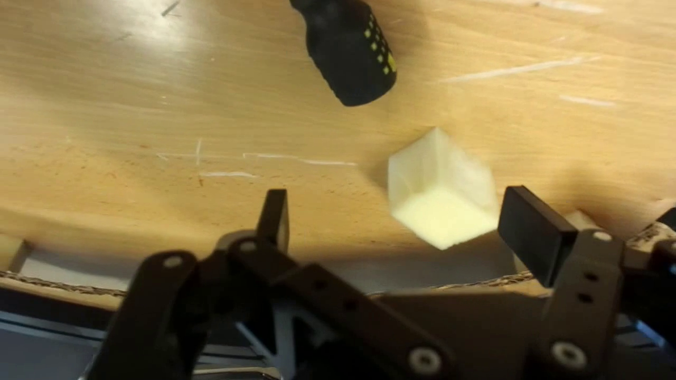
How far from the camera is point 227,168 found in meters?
0.27

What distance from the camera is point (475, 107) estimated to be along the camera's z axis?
0.21m

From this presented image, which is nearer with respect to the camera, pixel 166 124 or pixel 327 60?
pixel 327 60

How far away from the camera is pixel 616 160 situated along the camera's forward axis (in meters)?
0.23

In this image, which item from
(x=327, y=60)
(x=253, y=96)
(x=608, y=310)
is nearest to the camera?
(x=608, y=310)

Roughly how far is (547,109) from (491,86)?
3.5 cm

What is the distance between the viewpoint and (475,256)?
12.19 inches

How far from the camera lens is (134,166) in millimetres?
275

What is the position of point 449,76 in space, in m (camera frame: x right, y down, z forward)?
(0.057, -0.059, 0.199)

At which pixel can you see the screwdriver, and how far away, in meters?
[351,53], 0.156 meters

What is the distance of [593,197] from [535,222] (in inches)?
5.91

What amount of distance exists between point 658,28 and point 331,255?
0.826 feet

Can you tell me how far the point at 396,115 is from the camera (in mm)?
220

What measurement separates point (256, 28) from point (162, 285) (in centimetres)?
14.2

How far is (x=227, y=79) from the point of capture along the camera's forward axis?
21.4 cm

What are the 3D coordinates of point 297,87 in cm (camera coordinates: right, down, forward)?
(-2.3, -5.7, 21.3)

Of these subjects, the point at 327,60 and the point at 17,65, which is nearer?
the point at 327,60

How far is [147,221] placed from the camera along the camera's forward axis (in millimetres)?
324
